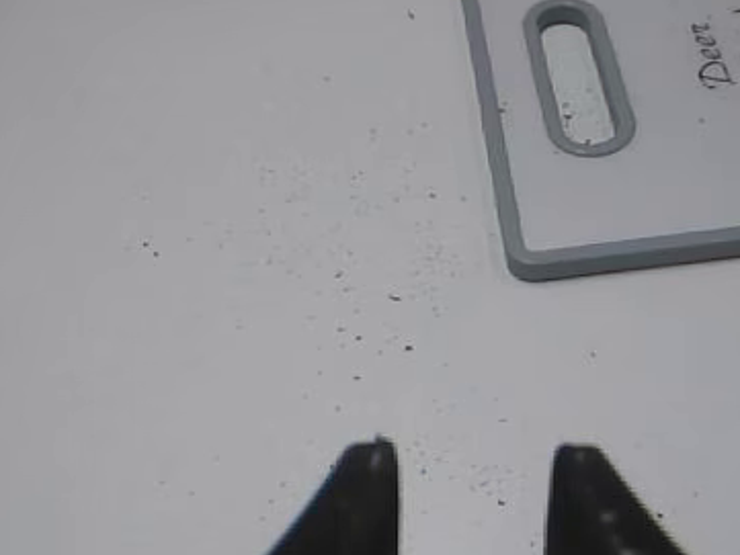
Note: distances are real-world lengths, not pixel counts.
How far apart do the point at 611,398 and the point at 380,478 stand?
27.9 centimetres

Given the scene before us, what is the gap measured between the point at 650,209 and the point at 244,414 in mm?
186

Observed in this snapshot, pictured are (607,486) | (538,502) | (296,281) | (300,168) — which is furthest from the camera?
(300,168)

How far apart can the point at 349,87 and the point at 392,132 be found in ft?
0.127

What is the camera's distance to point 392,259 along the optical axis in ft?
1.391

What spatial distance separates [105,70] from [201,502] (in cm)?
24.8

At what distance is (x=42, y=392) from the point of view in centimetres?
40.6

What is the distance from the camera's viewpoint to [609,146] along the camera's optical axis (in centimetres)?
43.9

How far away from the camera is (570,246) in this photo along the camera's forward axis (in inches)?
16.13

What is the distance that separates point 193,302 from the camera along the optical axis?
423 millimetres

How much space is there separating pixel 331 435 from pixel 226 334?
0.213 feet

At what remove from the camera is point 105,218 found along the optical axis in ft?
1.501

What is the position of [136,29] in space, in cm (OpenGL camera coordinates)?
(-12.1, 12.9, -53.4)

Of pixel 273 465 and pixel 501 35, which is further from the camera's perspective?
pixel 501 35

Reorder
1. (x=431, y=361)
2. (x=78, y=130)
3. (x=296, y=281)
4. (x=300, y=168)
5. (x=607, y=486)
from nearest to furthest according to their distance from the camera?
(x=607, y=486) → (x=431, y=361) → (x=296, y=281) → (x=300, y=168) → (x=78, y=130)

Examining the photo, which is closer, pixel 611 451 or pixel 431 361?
pixel 611 451

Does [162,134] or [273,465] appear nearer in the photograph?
[273,465]

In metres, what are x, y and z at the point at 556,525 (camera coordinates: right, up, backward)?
(0.020, -0.027, -0.109)

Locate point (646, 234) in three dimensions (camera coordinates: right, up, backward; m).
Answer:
(0.114, 0.018, -0.408)

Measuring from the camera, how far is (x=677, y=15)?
0.484 m

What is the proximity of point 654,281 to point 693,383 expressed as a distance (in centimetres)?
4.9

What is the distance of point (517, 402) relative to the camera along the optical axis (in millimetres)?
375

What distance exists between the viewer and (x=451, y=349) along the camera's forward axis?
1.290 feet
